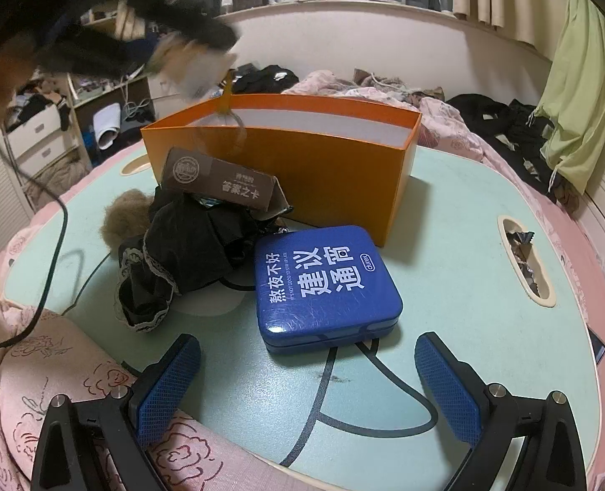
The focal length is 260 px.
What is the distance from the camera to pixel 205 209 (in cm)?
11.5

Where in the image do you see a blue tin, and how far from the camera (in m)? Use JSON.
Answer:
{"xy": [325, 282], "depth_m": 0.114}

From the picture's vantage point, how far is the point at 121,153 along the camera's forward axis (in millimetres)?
824

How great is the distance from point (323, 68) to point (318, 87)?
0.262m

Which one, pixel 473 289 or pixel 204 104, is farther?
pixel 204 104

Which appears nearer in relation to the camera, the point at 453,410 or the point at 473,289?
the point at 453,410

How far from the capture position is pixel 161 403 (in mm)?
66

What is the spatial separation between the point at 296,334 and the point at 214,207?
0.227 feet

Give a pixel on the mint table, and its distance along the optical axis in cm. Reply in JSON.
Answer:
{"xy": [465, 245], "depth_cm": 16.5}

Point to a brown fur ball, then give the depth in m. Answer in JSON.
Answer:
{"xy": [125, 221], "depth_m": 0.155}

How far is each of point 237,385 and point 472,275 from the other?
0.511 feet

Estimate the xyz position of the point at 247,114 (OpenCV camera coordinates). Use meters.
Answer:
(-0.065, -0.156, 0.274)

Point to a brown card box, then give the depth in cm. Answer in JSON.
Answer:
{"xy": [219, 182], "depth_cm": 11.1}

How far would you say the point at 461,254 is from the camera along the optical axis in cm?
15.8

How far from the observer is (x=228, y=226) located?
0.388 ft

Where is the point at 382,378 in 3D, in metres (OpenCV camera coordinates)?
(0.036, 0.060, 0.101)

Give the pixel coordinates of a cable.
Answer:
(48, 283)

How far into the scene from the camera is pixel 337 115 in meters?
0.256

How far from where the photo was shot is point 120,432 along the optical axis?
0.138 feet

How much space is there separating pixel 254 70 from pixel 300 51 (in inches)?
11.52

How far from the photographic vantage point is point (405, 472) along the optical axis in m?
0.067

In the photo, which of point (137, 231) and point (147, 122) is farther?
point (147, 122)
